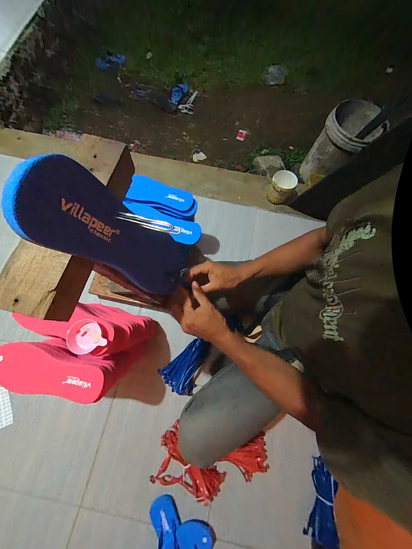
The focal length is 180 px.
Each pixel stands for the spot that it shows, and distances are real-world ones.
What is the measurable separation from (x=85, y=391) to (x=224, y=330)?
13.11 inches

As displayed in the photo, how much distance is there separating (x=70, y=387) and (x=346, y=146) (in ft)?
4.80

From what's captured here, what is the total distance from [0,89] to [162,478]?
2.10 m

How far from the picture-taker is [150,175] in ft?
3.40

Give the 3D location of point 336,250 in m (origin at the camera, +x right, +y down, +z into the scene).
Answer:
(0.198, -0.037, 0.269)

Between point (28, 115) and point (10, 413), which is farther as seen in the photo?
point (28, 115)

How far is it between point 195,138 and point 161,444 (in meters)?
1.78

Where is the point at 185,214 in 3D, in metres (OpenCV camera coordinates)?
(-0.064, -0.188, 0.555)

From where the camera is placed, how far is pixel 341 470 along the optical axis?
21.4 cm

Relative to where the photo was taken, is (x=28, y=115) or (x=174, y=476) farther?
(x=28, y=115)

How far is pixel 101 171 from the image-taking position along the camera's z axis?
0.20m

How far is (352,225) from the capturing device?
0.25 m

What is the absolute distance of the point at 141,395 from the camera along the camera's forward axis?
65.3cm

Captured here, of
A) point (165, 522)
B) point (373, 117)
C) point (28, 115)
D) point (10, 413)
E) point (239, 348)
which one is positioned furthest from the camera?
point (28, 115)

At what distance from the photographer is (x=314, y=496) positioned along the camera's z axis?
0.57 m

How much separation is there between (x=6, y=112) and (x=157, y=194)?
1419mm

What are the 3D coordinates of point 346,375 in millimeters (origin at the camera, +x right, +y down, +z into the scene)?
(172, 124, 218)

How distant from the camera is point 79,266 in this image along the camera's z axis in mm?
184

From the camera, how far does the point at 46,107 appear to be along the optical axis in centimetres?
126.1

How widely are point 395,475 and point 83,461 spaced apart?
85.8 centimetres

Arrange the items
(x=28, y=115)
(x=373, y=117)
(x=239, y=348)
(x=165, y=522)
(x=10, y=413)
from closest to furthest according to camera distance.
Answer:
1. (x=239, y=348)
2. (x=165, y=522)
3. (x=10, y=413)
4. (x=373, y=117)
5. (x=28, y=115)

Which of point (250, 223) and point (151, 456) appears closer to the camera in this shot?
point (151, 456)

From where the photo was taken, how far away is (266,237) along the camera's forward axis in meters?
0.82
